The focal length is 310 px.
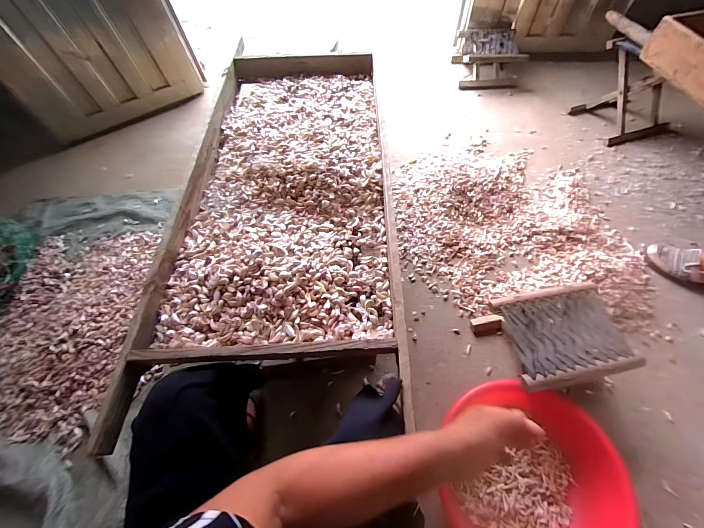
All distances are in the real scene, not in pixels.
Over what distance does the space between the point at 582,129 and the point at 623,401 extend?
1167 millimetres

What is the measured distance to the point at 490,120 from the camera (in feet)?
4.59

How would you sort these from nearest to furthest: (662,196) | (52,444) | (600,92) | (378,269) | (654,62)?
(378,269)
(52,444)
(654,62)
(662,196)
(600,92)

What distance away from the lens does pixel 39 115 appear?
125.9cm

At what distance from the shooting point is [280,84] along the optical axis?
1.04 meters

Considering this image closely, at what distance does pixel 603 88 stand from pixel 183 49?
82.08 inches

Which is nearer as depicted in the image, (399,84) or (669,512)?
(669,512)

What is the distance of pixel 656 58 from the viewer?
3.165 ft

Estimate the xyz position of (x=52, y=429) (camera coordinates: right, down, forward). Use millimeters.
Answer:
(-831, 458, 847)

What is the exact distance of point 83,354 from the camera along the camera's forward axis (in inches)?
34.53

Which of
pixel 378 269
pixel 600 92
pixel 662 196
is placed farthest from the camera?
pixel 600 92

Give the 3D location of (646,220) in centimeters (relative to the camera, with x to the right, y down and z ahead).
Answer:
(107.8, -15.9, 111.8)

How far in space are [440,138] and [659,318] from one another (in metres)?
1.02

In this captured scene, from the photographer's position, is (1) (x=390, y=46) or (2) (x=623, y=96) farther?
(1) (x=390, y=46)

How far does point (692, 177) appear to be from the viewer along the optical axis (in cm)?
119.0

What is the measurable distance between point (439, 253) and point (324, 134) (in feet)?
1.75

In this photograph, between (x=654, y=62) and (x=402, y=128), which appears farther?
(x=402, y=128)

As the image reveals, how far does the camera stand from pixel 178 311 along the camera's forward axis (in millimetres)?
608

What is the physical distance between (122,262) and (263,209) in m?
0.65

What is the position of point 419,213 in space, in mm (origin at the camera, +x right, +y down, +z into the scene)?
(248, -186, 1126)

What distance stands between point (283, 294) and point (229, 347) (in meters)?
0.14

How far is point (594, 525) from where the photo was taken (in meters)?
0.63

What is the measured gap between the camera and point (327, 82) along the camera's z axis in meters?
1.04
